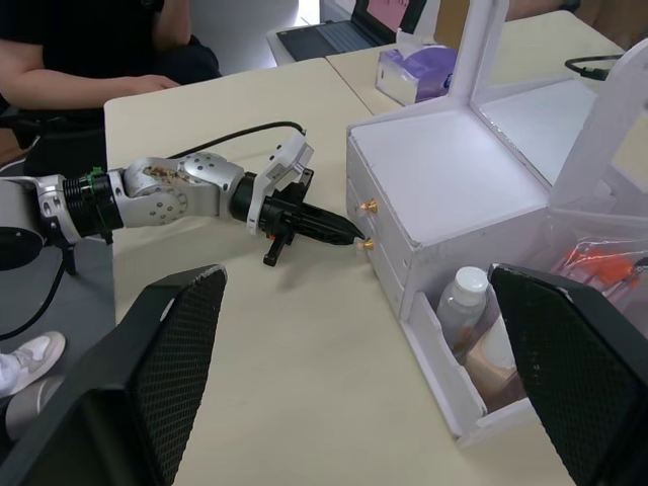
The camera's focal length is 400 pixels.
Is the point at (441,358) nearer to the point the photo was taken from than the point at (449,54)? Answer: Yes.
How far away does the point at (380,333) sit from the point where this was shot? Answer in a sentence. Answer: From where the picture was taken, the point at (380,333) is about 14.6 inches away.
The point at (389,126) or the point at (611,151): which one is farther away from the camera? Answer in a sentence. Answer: Between the point at (389,126) and the point at (611,151), the one lying at greater depth is the point at (389,126).
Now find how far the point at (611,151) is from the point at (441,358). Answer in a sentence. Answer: The point at (441,358) and the point at (611,151) are 7.8 inches apart.
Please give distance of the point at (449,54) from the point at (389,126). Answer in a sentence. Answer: The distance from the point at (449,54) to the point at (389,126) is 12.4 inches.
